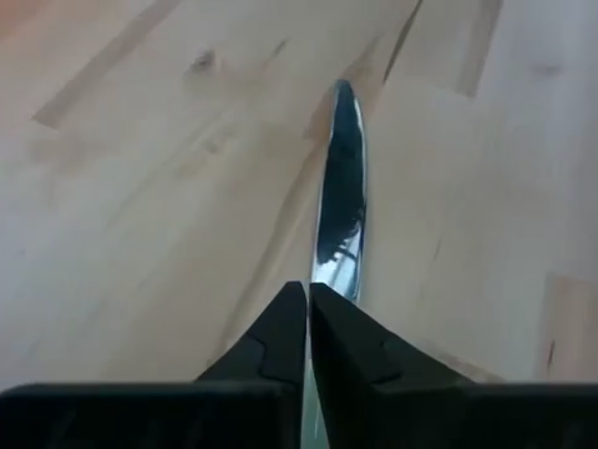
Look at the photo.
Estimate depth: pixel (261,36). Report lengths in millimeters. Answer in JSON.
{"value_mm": 208}

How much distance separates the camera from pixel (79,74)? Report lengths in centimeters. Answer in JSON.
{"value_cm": 18.1}

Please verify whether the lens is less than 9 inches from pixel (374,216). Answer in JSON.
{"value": true}

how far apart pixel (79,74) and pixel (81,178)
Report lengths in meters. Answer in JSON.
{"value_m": 0.060}

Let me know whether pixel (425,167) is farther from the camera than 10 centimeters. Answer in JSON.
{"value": true}

